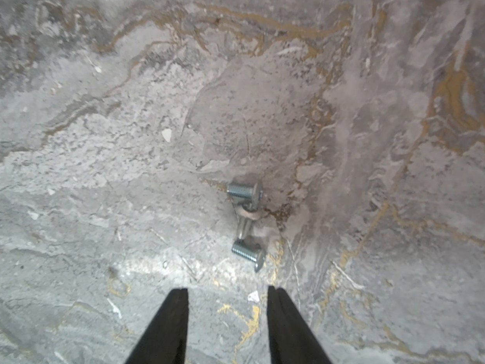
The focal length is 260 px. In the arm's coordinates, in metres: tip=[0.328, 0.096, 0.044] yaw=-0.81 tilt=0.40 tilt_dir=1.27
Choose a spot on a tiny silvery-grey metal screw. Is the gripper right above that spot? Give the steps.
Tiny silvery-grey metal screw: pixel (253, 252)
Where the gripper would land: (245, 255)
Gap right in the image ≈ 0.004 m
Gap up in the image ≈ 0.002 m
Image right, in the arm's axes = (cos(yaw), sin(yaw)) = (cos(-0.81), sin(-0.81)) = (0.689, -0.724)
Image up, in the arm's axes = (-sin(yaw), cos(yaw)) = (0.724, 0.689)
Move = gap right × image right + gap up × image up = 0.004 × (0.689, -0.724) + 0.002 × (0.724, 0.689) = (0.004, -0.002) m
Goal = tip + move = (0.328, 0.096) + (0.004, -0.002) = (0.332, 0.094) m
Length of the move = √(0.004² + (-0.002)²) = 0.004 m
Lined up (within 0.02 m)? 0.004 < 0.02, so yes
